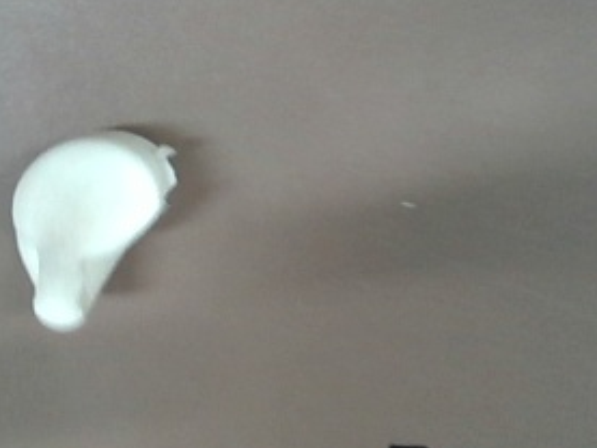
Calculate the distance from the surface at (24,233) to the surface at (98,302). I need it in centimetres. 4.3 centimetres
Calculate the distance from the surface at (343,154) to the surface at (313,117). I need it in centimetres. 1.6 centimetres
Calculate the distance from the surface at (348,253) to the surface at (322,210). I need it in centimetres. 1.7 centimetres
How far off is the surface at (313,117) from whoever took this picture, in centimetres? 27.3 centimetres
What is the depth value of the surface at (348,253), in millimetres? 285 millimetres
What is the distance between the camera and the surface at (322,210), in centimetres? 28.2 centimetres
